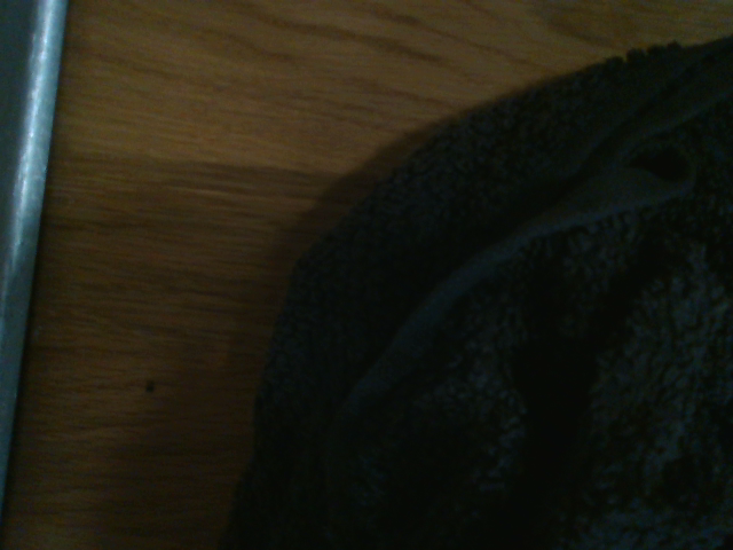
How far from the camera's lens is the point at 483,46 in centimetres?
19.0

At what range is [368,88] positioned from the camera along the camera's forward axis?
0.620 ft

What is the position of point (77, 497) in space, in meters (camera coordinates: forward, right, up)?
(0.186, -0.077, -0.061)

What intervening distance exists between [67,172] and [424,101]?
3.86 inches

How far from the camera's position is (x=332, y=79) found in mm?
189

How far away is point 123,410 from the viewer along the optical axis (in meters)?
0.19

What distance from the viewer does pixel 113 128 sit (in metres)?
0.19

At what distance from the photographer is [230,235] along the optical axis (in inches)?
7.38

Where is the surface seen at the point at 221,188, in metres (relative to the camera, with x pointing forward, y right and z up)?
(0.188, -0.039, 0.022)

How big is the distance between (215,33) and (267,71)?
0.055 feet

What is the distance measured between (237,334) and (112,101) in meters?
0.07

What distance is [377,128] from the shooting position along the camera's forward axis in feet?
0.62

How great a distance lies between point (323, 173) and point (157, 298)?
56mm

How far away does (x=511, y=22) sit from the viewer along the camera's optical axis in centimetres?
19.0

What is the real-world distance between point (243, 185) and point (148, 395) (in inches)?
2.43

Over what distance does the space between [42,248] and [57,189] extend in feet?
0.05

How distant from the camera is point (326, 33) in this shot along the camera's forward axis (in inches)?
7.42

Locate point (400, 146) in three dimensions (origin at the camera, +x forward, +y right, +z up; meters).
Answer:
(0.189, 0.009, 0.033)
